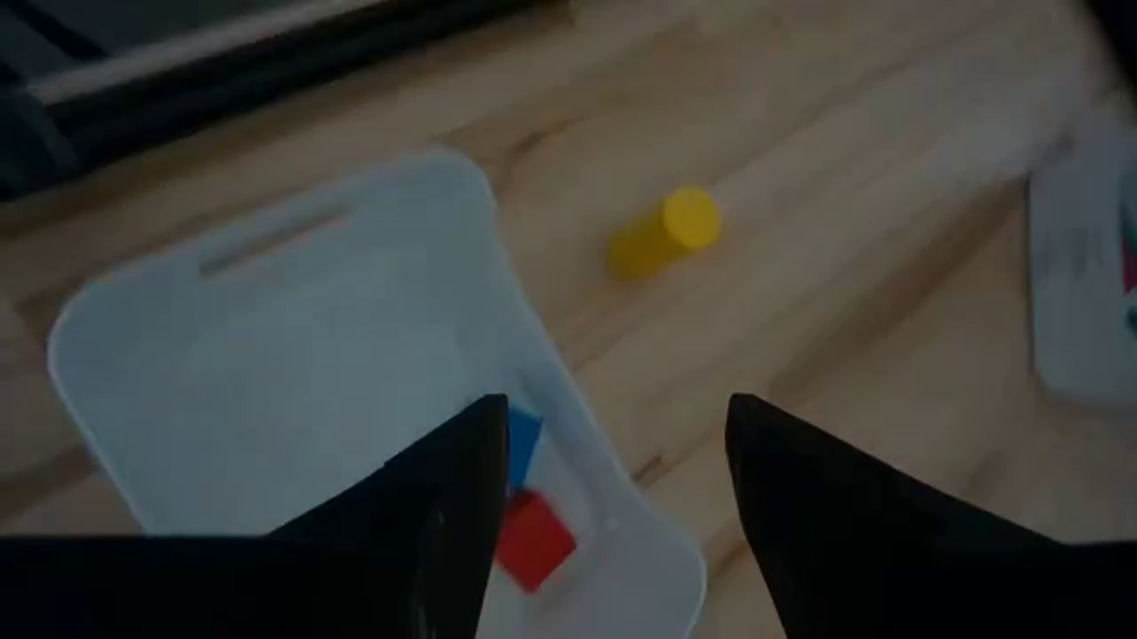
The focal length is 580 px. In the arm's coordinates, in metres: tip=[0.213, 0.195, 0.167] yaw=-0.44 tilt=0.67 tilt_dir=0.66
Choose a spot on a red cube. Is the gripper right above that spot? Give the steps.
Red cube: at (535, 538)
Going straight down, the gripper lands at: (469, 450)
Error right in the picture ≈ 0.022 m
Error up in the picture ≈ -0.036 m
Picture right, in the arm's axes = (cos(yaw), sin(yaw)) = (cos(-0.44), sin(-0.44)) = (0.905, -0.426)
Picture up, in the arm's axes = (-sin(yaw), cos(yaw)) = (0.426, 0.905)
Move = error right × picture right + error up × picture up = 0.022 × (0.905, -0.426) + (-0.036) × (0.426, 0.905) = (0.005, -0.042) m
Goal = tip + move = (0.213, 0.195) + (0.005, -0.042) = (0.218, 0.153) m
Length of the move = √(0.005² + (-0.042)²) = 0.042 m
Lined up (within 0.02 m)? 0.042 ≥ 0.02, so no
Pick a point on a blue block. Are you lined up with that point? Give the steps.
Blue block: at (523, 423)
Going straight down, the gripper lands at: (469, 450)
Error right in the picture ≈ 0.015 m
Error up in the picture ≈ 0.010 m
Picture right, in the arm's axes = (cos(yaw), sin(yaw)) = (cos(-0.44), sin(-0.44)) = (0.905, -0.426)
Picture up, in the arm's axes = (-sin(yaw), cos(yaw)) = (0.426, 0.905)
Move = error right × picture right + error up × picture up = 0.015 × (0.905, -0.426) + 0.010 × (0.426, 0.905) = (0.018, 0.003) m
Goal = tip + move = (0.213, 0.195) + (0.018, 0.003) = (0.231, 0.198) m
Length of the move = √(0.018² + 0.003²) = 0.018 m
Lined up (within 0.02 m)? 0.018 < 0.02, so yes
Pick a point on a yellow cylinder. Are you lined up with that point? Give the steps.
Yellow cylinder: at (677, 231)
Going straight down, the gripper lands at: (469, 450)
Error right in the picture ≈ 0.078 m
Error up in the picture ≈ 0.095 m
Picture right, in the arm's axes = (cos(yaw), sin(yaw)) = (cos(-0.44), sin(-0.44)) = (0.905, -0.426)
Picture up, in the arm's axes = (-sin(yaw), cos(yaw)) = (0.426, 0.905)
Move = error right × picture right + error up × picture up = 0.078 × (0.905, -0.426) + 0.095 × (0.426, 0.905) = (0.111, 0.053) m
Goal = tip + move = (0.213, 0.195) + (0.111, 0.053) = (0.324, 0.248) m
Length of the move = √(0.111² + 0.053²) = 0.123 m
Lined up (within 0.02 m)? 0.123 ≥ 0.02, so no
